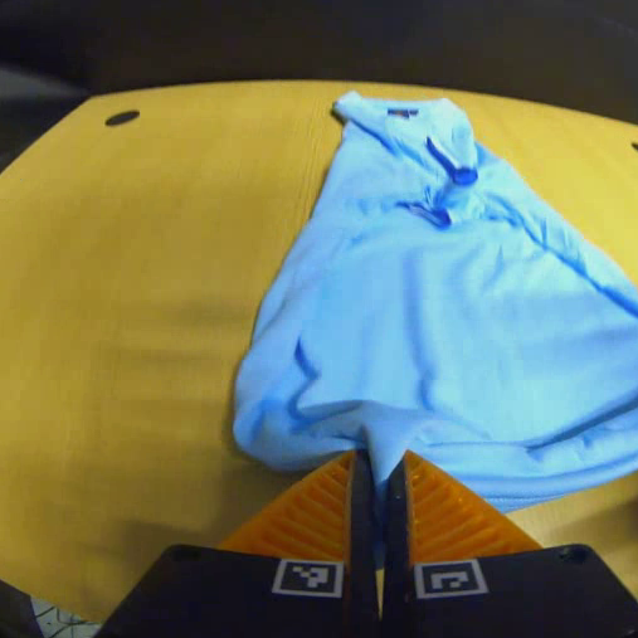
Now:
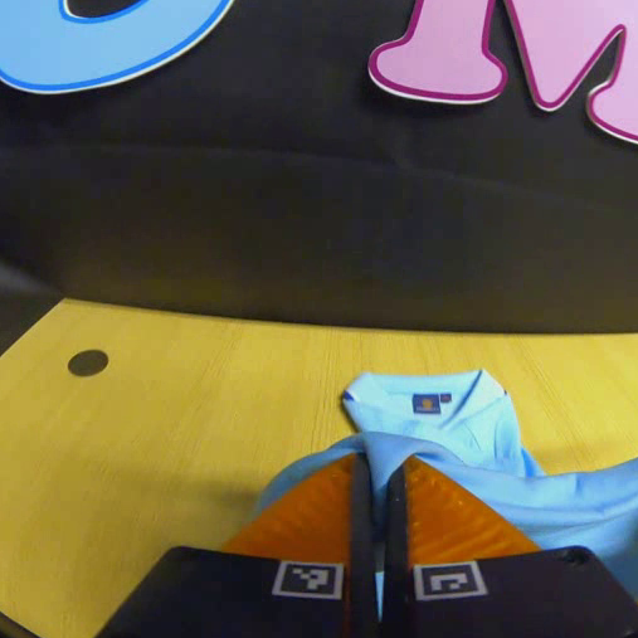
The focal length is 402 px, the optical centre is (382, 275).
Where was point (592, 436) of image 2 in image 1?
[533, 151]
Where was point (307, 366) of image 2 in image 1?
[300, 108]
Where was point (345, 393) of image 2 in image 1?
[338, 113]
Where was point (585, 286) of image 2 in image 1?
[528, 57]
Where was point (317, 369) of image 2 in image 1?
[309, 110]
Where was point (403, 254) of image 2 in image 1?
[381, 21]
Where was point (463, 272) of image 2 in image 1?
[427, 36]
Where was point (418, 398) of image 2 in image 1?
[392, 111]
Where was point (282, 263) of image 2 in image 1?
[291, 32]
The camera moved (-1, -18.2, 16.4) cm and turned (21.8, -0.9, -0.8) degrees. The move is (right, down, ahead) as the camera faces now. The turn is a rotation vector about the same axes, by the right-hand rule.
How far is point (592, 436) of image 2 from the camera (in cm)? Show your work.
Same point in image 1: (533, 151)
Lens distortion: too large to triangulate
Estimated depth ~ 35.1 cm
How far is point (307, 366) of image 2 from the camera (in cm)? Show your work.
Same point in image 1: (300, 108)
Lens distortion: too large to triangulate
Estimated depth ~ 43.5 cm
